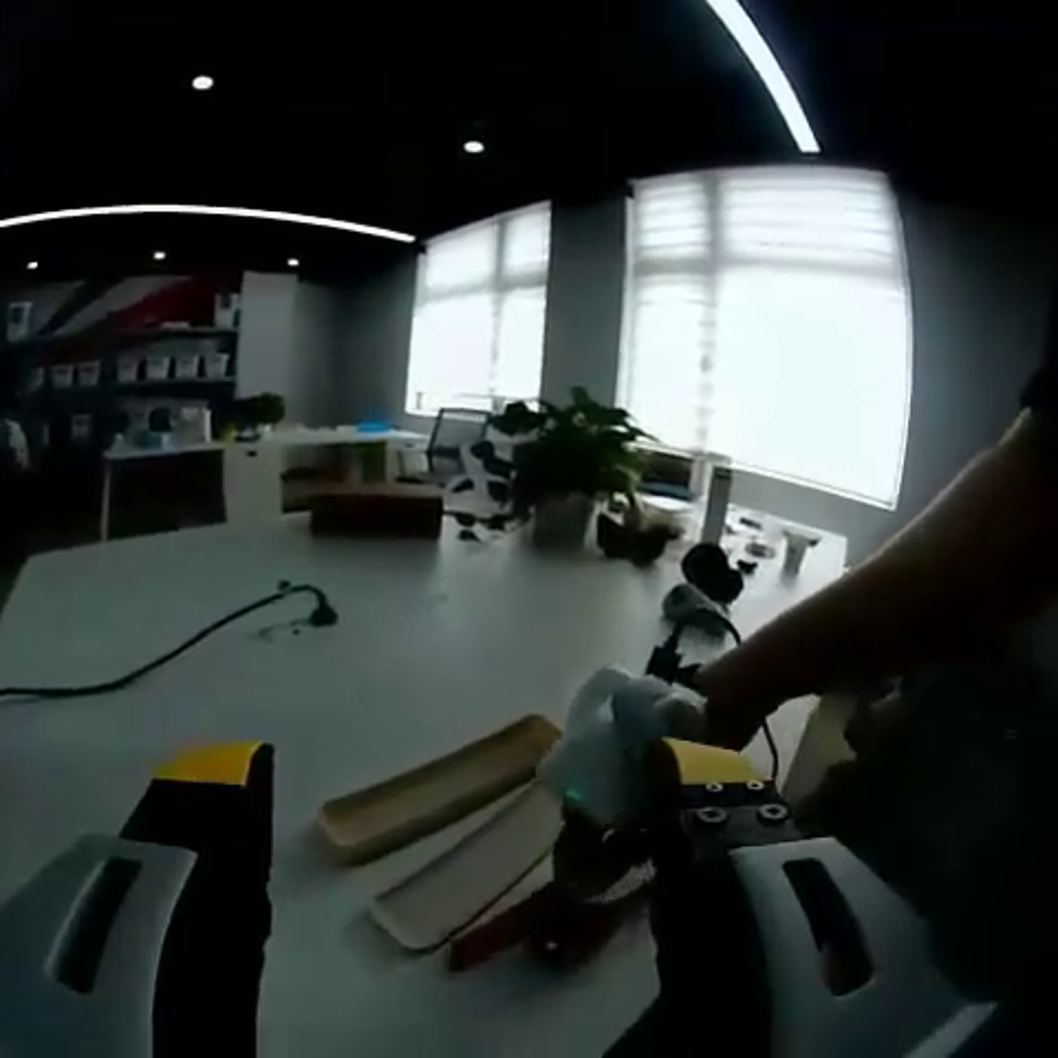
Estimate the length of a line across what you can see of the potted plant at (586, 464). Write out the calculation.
True size ≈ 31.2 cm
Opposite edges: (511, 484), (637, 452)
Size in pixels = √((637 - 511)² + (484 - 452)²) = 130 px
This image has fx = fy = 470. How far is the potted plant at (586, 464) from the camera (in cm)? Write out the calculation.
Distance from the camera = focal length · true size / size in pixels = 470 · 31.2 / 130 = 112.8 cm
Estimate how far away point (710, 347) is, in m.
2.416
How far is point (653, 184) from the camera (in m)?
2.393
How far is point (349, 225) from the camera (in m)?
3.934
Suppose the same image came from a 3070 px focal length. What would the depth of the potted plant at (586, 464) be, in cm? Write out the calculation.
Distance from the camera = focal length · true size / size in pixels = 3070 · 31.2 / 130 = 736.8 cm
